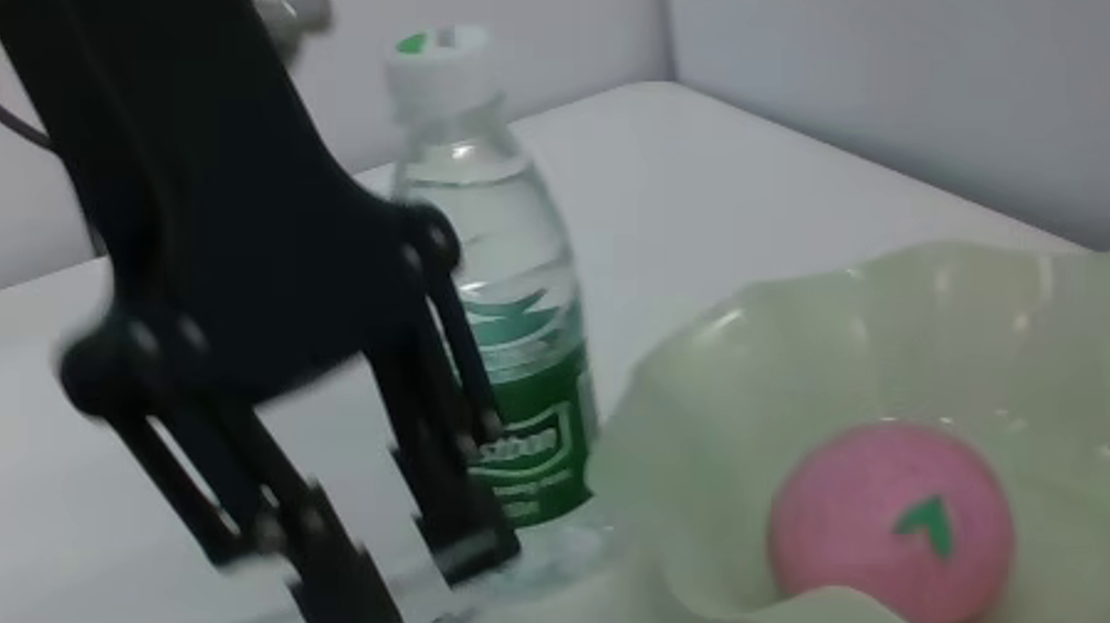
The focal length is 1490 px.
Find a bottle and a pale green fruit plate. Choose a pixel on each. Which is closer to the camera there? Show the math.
Bottle: pixel (468, 166), depth: about 43.4 cm
Pale green fruit plate: pixel (1088, 372), depth: about 49.5 cm
Comparison: 43.4 < 49.5
Answer: bottle
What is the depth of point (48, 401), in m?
0.694
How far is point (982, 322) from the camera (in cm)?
51.4
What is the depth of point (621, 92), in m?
0.908
